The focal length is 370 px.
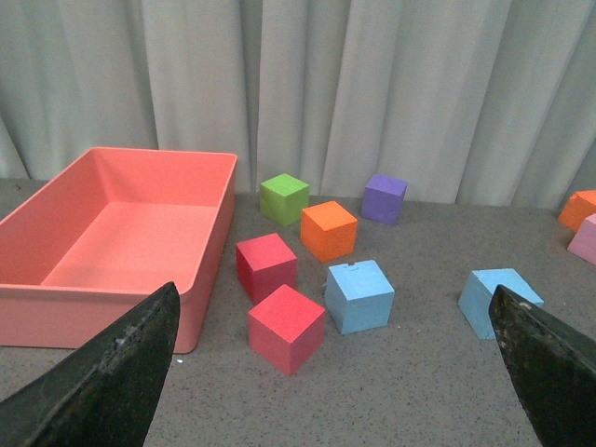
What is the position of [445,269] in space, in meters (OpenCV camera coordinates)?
(0.224, 0.061, 0.560)

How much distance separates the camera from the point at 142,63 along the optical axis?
0.624 meters

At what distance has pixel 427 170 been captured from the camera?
2.263 ft

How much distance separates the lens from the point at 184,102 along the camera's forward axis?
0.644m

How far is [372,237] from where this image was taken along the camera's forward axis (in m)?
0.620

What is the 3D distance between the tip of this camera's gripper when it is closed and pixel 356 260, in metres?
0.473

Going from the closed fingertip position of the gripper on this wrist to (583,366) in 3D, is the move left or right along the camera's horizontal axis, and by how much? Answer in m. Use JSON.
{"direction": "right", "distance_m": 0.044}

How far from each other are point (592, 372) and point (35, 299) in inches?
16.47

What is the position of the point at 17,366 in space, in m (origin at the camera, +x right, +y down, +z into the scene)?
(-0.292, 0.143, 0.384)

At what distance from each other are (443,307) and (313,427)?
244mm

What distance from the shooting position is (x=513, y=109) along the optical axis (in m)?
0.631

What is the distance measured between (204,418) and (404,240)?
41.0 centimetres

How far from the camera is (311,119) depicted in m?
0.667

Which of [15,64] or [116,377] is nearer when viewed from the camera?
[116,377]

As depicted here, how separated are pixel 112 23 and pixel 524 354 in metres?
0.690

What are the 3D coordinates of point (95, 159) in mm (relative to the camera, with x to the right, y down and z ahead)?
(-332, -114, 607)

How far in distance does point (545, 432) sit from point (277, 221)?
1.850 feet

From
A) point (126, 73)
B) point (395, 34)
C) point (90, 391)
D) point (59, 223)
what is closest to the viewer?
point (90, 391)

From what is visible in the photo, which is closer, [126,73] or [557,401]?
[557,401]

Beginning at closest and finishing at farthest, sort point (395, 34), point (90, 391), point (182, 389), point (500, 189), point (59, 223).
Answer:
point (90, 391) → point (182, 389) → point (59, 223) → point (395, 34) → point (500, 189)

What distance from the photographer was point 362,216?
0.671 meters

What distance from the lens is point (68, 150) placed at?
2.320 ft

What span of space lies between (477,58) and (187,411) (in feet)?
2.072

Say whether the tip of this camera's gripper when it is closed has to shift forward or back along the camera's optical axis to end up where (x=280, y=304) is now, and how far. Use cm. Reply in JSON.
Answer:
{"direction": "forward", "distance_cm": 30.0}

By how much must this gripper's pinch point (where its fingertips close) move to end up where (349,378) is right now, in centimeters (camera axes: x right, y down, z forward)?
(4.5, 14.1, 29.3)

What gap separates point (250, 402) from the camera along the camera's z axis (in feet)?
1.202

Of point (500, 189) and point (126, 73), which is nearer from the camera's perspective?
point (126, 73)
